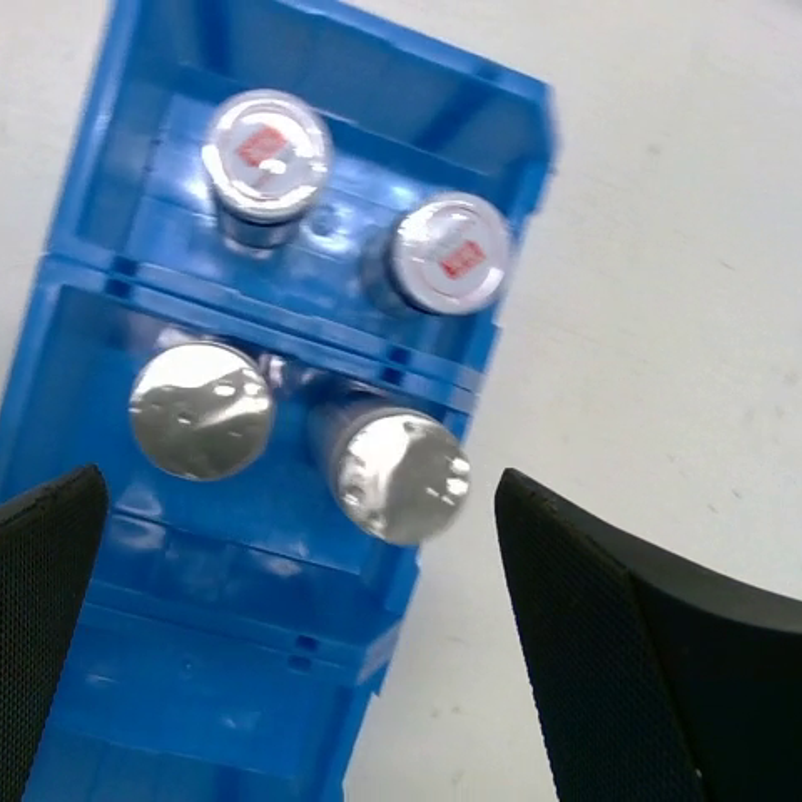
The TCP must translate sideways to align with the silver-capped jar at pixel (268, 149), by two centimetres to the left.
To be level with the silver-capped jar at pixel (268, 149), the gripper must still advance twenty-one centimetres.
